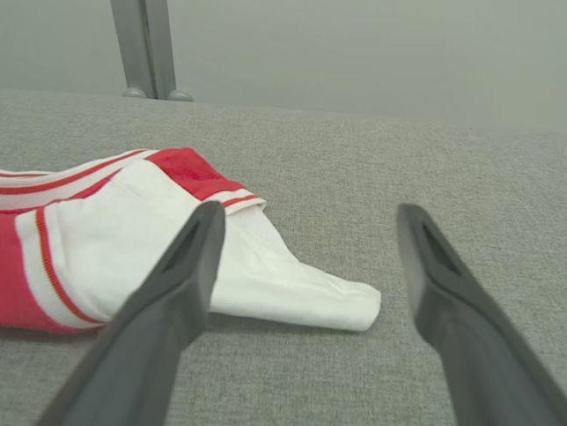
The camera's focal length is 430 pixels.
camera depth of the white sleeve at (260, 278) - 19.1 centimeters
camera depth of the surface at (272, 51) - 61.2 centimeters
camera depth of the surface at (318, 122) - 35.6 centimeters
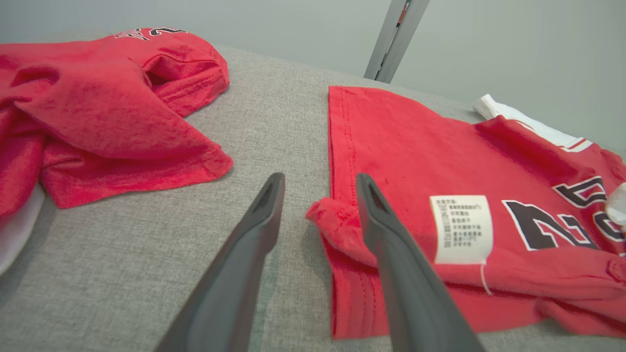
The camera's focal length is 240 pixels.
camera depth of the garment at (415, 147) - 21.0 centimeters
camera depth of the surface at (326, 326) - 10.9 centimeters
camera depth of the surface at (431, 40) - 54.8 centimeters
